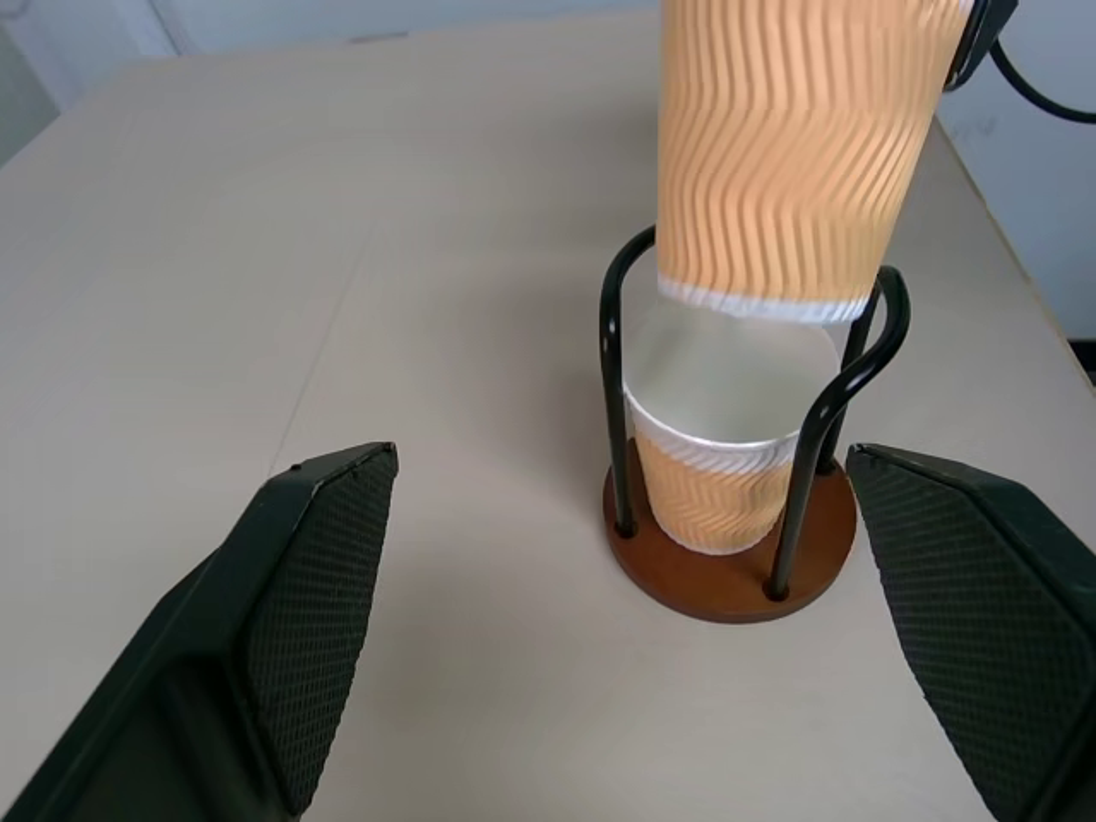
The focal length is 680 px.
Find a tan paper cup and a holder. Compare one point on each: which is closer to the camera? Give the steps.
Tan paper cup: at (800, 101), depth ≈ 13.9 cm
Holder: at (762, 583), depth ≈ 25.9 cm
Depths: 13.9 < 25.9
Closer to the camera: tan paper cup
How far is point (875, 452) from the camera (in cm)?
9.7
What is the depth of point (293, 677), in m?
0.067
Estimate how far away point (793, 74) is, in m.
0.136
